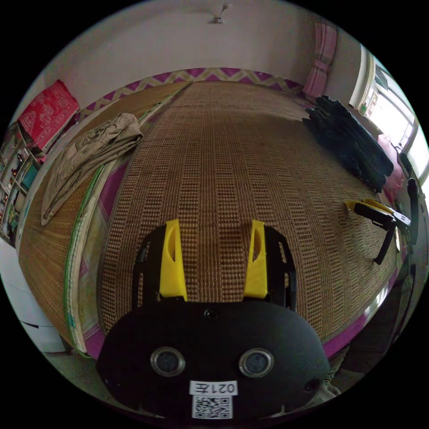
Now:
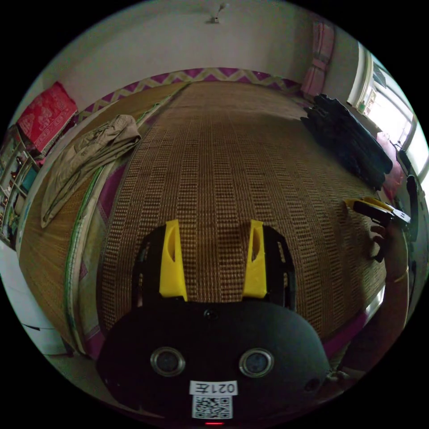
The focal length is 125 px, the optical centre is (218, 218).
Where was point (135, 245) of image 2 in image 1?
[136, 243]
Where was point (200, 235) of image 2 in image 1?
[201, 234]
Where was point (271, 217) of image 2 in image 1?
[272, 218]
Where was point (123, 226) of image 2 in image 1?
[124, 225]
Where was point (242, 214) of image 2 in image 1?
[244, 214]
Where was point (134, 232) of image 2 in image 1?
[135, 231]
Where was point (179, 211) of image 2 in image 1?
[181, 210]
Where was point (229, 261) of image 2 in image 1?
[230, 261]
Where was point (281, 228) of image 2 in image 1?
[282, 228]
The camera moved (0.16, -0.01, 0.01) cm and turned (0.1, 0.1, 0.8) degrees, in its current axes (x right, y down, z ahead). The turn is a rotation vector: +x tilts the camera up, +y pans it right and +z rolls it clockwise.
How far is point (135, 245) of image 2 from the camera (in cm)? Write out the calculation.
Match in image 1: (136, 243)
Lens distortion: too large to triangulate
Depth by eye: about 11.7 cm
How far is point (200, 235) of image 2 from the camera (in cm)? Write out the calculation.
Match in image 1: (201, 234)
Lens distortion: small
Corrected for the turn = (201, 234) rotated by (-0.1, -0.1, -0.8) degrees = (201, 234)
Parallax in x = 201 - 200 = 1 px, too small to triangulate
Depth by eye: about 12.7 cm
